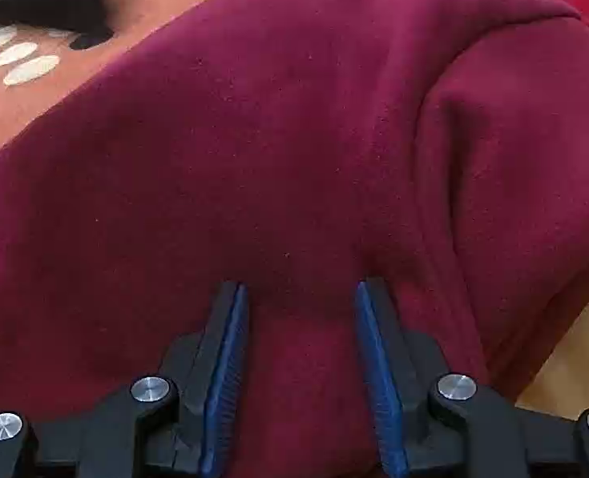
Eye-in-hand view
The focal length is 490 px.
Prompt: Looking at this photo, what's the depth of the spot at pixel (411, 99), in centimeters? A rough figure will do.
Response: The depth is 13 cm.

Prompt: How far away from the viewer does the spot at pixel (357, 367) sit, in centimeters? A rough figure will do.
Response: Approximately 11 cm.

Prompt: What is the Euclidean distance between the spot at pixel (402, 231) and the spot at pixel (465, 431), in centimeters? A rough figure will do.
Response: Approximately 5 cm.

Prompt: camera to the spot at pixel (179, 387) distance pls
Give it in centimeters. A rough figure will do.
Response: I'd estimate 8 cm.

Prompt: the spot at pixel (465, 431) or the spot at pixel (402, 231) nearer to camera
Response: Should be the spot at pixel (465, 431).

Prompt: Depth to the spot at pixel (560, 452), please. Give it in centimeters. A rough figure will do.
Response: Roughly 7 cm from the viewpoint.

